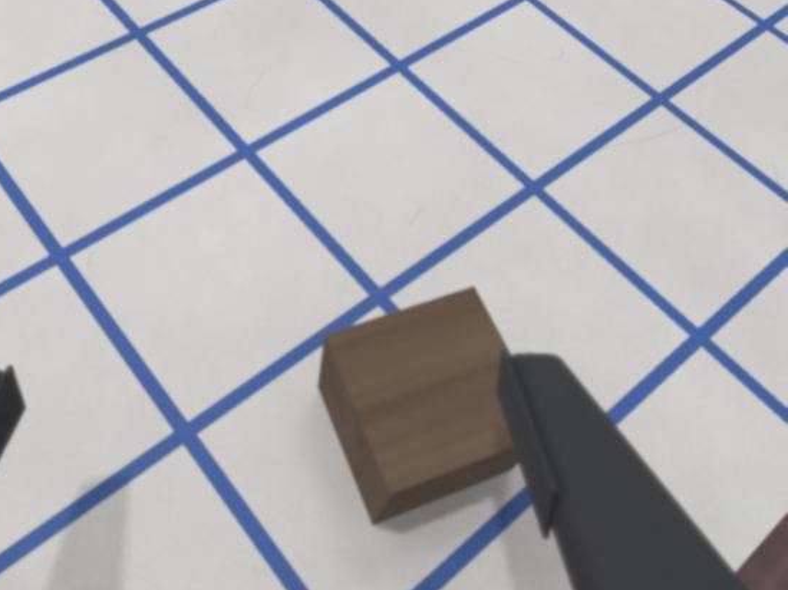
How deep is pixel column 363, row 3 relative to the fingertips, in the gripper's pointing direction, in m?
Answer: Roughly 0.138 meters.
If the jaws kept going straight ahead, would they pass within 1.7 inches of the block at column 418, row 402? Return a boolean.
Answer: True
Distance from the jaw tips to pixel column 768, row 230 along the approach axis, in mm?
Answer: Roughly 76 millimeters.
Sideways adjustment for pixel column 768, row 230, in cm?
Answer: Right 11.5 centimeters.
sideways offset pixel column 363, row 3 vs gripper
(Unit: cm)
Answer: Right 2.1 centimeters.
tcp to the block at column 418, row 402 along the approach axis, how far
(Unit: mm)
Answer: Roughly 15 millimeters.
